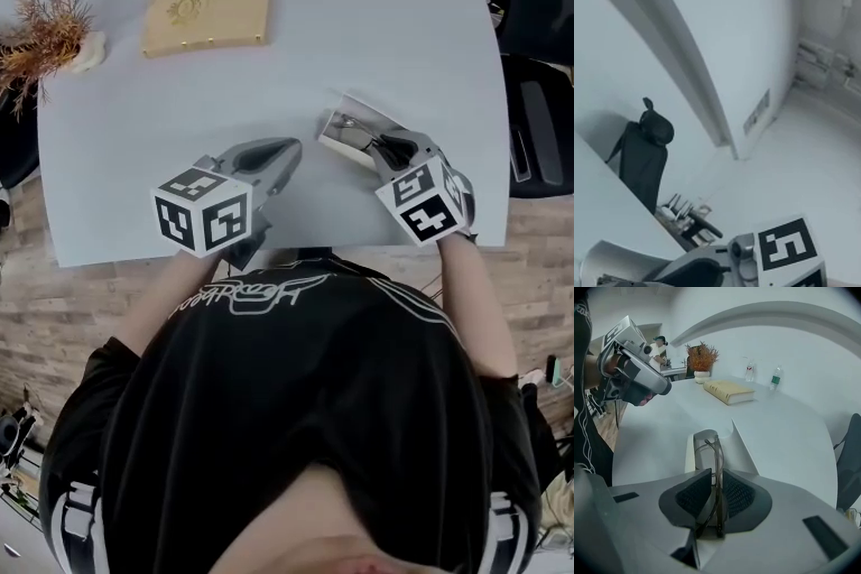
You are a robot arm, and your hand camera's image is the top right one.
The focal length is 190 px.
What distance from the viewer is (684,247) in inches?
21.49

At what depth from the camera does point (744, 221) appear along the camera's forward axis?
2.68 meters

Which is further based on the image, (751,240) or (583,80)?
(583,80)

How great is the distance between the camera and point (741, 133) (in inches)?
92.63

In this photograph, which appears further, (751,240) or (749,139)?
(749,139)

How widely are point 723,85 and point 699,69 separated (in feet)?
0.90

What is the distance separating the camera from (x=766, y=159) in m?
2.94

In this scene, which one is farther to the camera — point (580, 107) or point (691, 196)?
point (691, 196)

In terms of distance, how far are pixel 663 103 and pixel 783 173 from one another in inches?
83.32

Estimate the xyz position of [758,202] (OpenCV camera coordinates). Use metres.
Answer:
(0.604, 0.786, 2.747)

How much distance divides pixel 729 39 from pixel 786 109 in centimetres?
208.5

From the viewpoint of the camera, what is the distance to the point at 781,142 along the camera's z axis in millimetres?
2982

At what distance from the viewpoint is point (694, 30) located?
98.2 cm

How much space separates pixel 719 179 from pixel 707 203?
401mm

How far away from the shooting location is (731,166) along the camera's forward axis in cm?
291.9

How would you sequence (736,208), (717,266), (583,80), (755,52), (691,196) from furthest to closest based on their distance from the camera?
(736,208) > (691,196) > (755,52) > (583,80) > (717,266)

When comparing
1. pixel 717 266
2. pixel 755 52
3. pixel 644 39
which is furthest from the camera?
pixel 755 52

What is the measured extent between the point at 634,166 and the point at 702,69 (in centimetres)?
76.5

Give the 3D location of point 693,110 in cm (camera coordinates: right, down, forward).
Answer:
(-18.4, -26.8, 161.9)

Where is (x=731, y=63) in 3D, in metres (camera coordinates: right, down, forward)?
(0.120, -0.561, 1.432)

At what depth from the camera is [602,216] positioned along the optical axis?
290 millimetres

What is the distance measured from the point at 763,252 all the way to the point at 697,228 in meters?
0.99

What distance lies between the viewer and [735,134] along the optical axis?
222.1 cm
